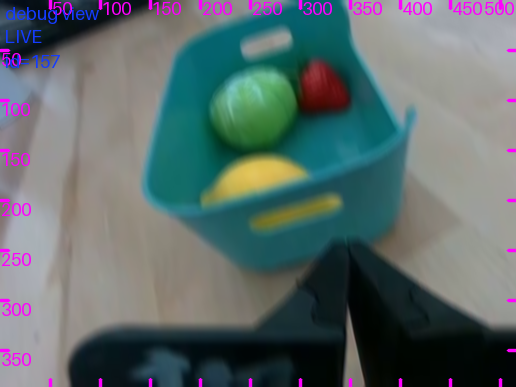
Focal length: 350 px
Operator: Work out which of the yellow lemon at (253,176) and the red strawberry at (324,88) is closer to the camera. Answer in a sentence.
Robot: The yellow lemon is in front.
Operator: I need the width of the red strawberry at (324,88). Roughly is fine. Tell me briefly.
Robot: Around 30 millimeters across.
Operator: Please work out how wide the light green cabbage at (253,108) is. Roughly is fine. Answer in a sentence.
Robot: It measures about 51 millimeters.
